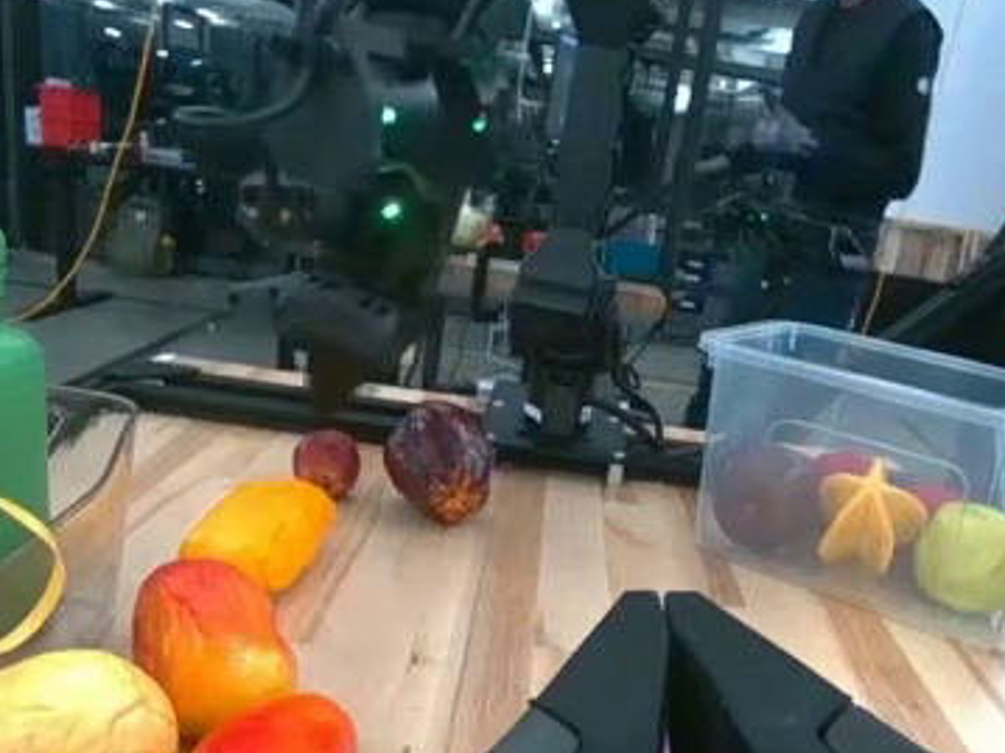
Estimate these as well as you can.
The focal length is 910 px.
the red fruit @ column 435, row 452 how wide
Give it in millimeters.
84 mm
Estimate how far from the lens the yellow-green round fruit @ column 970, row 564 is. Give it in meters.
0.552 m
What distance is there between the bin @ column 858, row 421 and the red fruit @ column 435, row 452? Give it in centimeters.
27.5 cm
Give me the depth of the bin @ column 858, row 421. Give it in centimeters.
55.8 cm
